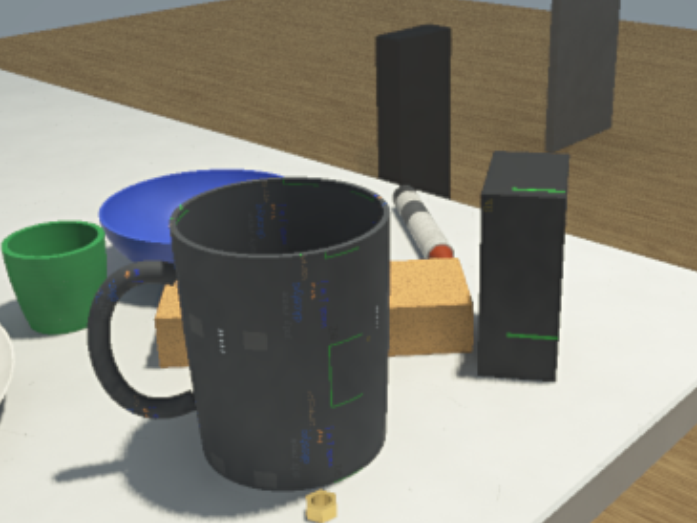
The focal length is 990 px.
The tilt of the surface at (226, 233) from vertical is 1 deg.
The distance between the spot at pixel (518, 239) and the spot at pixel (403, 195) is 248 mm.
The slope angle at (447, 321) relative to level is 90 deg.
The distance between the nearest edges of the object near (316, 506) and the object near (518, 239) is 127 mm.
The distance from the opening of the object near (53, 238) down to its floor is 44 mm.
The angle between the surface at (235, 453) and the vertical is 3 deg.
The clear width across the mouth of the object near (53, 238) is 50 mm.
